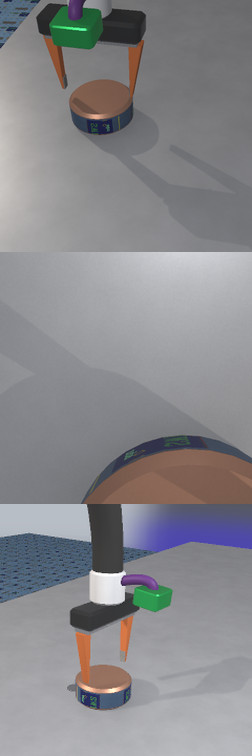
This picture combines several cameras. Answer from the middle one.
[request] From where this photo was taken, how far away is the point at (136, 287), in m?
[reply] 0.16
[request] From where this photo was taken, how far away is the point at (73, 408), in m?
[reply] 0.16
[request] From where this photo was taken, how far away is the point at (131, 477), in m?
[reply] 0.12
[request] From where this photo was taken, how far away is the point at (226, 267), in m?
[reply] 0.15
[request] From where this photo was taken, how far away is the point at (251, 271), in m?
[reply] 0.15
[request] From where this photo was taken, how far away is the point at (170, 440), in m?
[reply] 0.14
